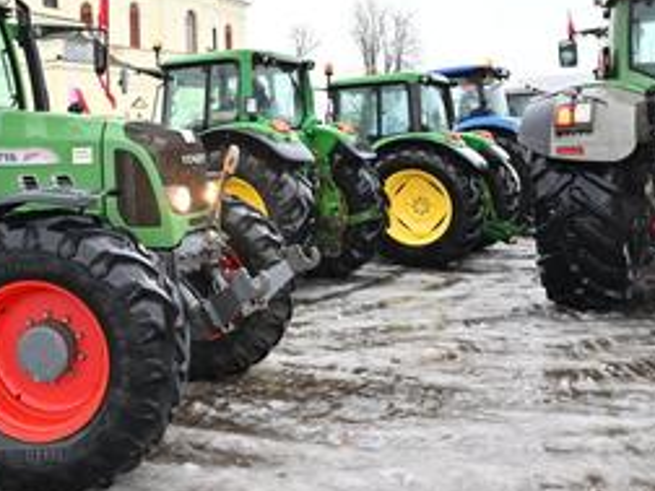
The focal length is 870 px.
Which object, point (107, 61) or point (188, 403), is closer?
point (188, 403)

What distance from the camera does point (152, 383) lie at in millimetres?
2871

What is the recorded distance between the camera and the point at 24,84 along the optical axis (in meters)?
4.37

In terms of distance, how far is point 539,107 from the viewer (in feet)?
21.1

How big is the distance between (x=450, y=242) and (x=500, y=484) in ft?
17.9

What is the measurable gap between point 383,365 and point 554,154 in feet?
6.83

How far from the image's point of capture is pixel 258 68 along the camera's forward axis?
7.83m

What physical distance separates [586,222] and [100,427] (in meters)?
4.13

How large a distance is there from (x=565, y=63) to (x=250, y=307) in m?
5.01

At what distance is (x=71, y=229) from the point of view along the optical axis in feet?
9.87

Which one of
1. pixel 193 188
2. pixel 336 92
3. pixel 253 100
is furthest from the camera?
pixel 336 92

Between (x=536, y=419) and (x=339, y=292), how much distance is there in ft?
11.2

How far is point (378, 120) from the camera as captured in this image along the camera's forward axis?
10.1 m

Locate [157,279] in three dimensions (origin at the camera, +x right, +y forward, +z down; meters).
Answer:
(-0.59, 2.96, 0.12)

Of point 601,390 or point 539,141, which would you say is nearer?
point 601,390

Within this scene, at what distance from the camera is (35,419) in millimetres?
3122

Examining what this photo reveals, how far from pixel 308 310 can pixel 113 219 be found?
3113mm

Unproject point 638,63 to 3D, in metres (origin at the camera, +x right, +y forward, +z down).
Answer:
(2.17, 6.61, -1.33)

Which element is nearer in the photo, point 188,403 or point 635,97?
point 188,403

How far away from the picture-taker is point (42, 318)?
3.04 m

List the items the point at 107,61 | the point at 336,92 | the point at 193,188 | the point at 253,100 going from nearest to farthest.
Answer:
the point at 193,188
the point at 107,61
the point at 253,100
the point at 336,92

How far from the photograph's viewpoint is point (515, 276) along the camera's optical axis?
8132mm

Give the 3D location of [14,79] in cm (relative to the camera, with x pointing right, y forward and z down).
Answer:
(-165, 433, -87)
